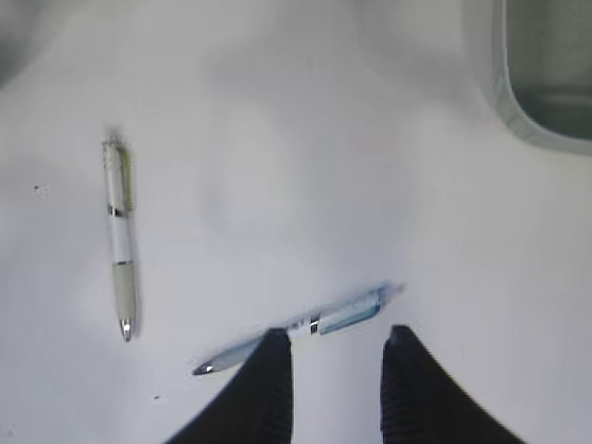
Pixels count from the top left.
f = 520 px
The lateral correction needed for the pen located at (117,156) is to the left.
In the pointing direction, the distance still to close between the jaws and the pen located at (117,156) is 25.2 cm.
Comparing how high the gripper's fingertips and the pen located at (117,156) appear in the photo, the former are lower.
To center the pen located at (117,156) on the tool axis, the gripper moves 14.4 cm to the left and 2.8 cm down.
